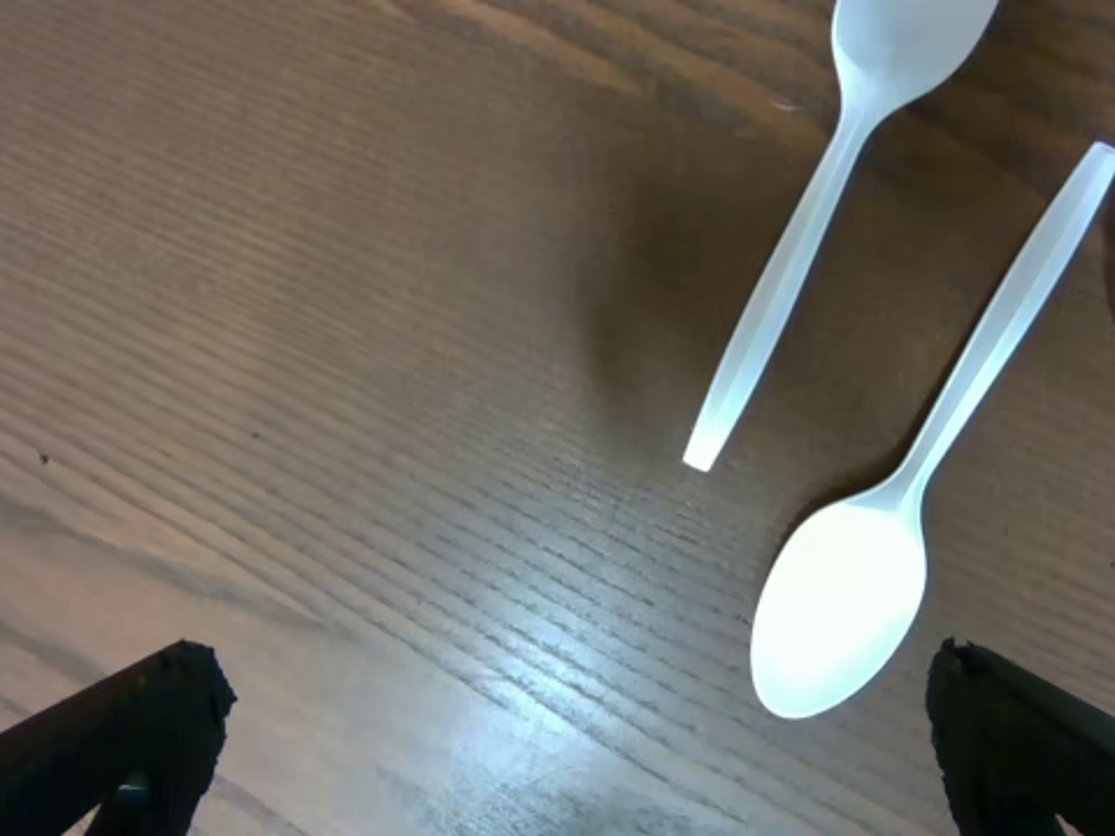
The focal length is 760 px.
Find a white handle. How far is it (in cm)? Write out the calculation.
Position in the image: (1034, 275)
Edge pixels: (902, 489), (1112, 147)
Size in the image = sqrt((1112 - 902)^2 + (489 - 147)^2) = 401 px
Actual size: about 10.2 cm
Distance from the camera = focal length * actual size / size in the image = 760 * 10.2 / 401 = 19.3 cm
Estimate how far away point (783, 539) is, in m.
0.208
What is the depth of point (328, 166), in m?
0.229
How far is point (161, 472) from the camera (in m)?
0.242
